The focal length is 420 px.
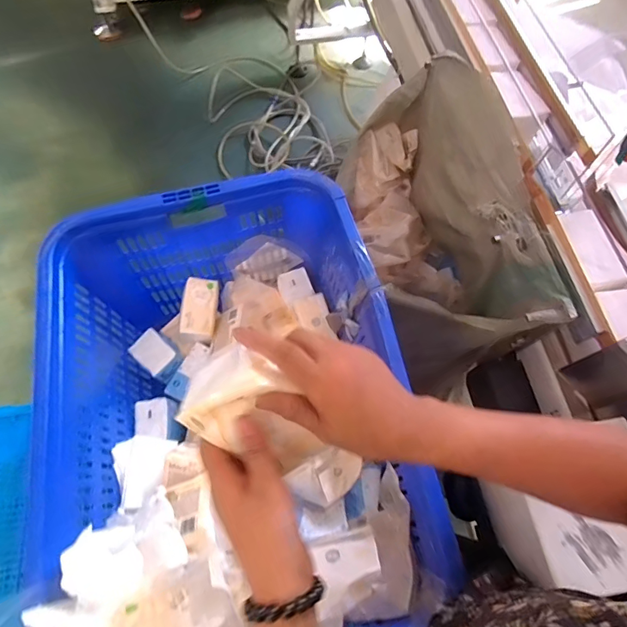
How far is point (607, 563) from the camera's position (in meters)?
0.43

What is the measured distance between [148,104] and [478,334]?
1.94 m

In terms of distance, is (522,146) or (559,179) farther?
(559,179)

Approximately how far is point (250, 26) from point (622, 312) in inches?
91.88

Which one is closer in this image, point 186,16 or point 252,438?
point 252,438

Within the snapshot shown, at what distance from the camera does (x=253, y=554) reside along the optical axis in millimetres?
288

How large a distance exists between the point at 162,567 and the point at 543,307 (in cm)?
60.0

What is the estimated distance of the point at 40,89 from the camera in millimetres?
2010

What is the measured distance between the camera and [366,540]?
21.51 inches

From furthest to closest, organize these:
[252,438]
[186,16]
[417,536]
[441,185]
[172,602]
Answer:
1. [186,16]
2. [441,185]
3. [417,536]
4. [172,602]
5. [252,438]

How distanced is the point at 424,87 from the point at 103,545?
35.76 inches

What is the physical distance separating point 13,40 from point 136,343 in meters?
2.20

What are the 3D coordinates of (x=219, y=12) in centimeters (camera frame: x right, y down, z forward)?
(-47.4, -151.8, 210.1)

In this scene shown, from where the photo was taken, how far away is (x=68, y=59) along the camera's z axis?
2076 millimetres

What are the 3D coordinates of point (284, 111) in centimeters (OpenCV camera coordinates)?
(-13.0, -90.2, 185.6)

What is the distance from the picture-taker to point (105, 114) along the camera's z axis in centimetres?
194.0

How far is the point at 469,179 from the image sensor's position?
26.50 inches

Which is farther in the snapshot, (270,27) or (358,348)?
(270,27)

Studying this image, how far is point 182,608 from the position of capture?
44.3cm

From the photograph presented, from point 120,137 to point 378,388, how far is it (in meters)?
1.99

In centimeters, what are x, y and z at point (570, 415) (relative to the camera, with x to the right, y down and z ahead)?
(36.4, 14.4, 59.0)

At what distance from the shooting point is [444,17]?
2.581 ft

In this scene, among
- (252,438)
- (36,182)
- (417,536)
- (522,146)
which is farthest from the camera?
(36,182)
